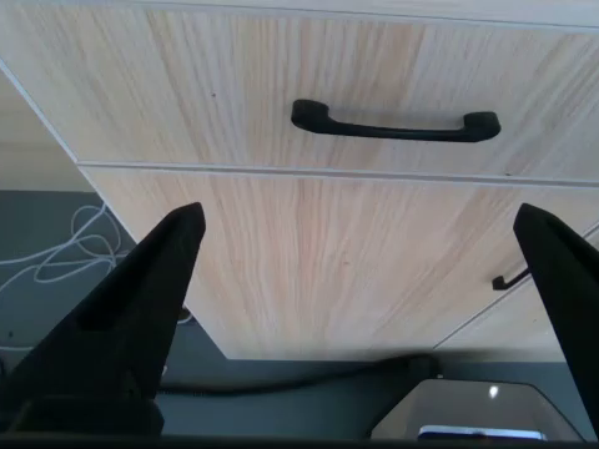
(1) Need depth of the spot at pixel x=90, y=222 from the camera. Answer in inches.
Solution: About 41.2 inches.
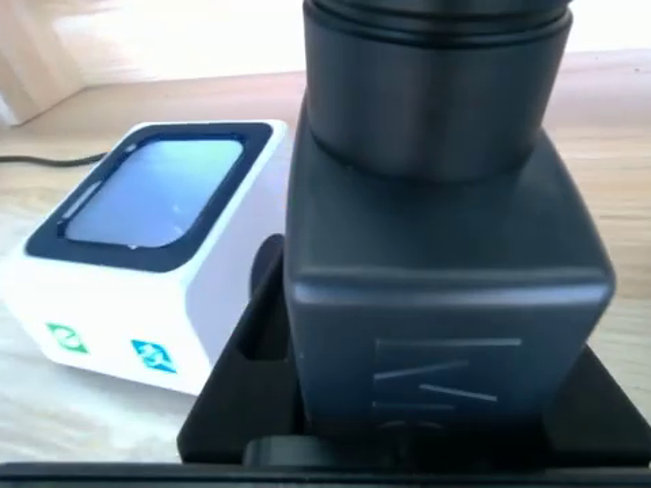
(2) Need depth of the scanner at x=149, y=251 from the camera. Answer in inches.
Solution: About 6.3 inches.
